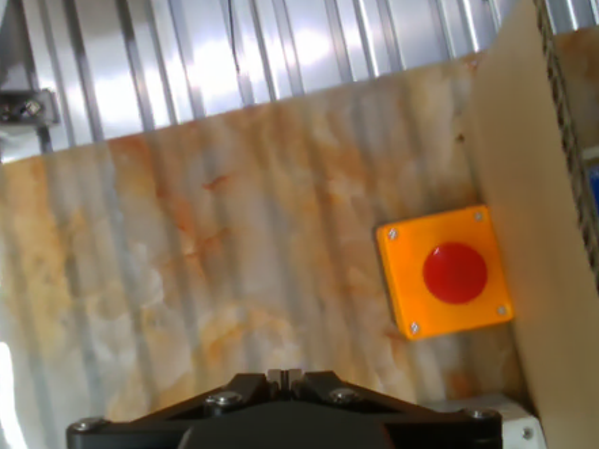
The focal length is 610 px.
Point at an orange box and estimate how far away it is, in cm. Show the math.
Pixel: (438, 248)
Endpoints: (432, 216), (457, 331)
Size in pixels = √((457 − 432)² + (331 − 216)²) = 118 px
Actual size ≈ 7.8 cm
Distance = focal length × actual size ÷ size in pixels = 610 × 7.8 ÷ 118 = 40.3 cm
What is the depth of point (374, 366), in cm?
46.7
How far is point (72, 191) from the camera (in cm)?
47.2
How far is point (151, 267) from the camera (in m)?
0.470
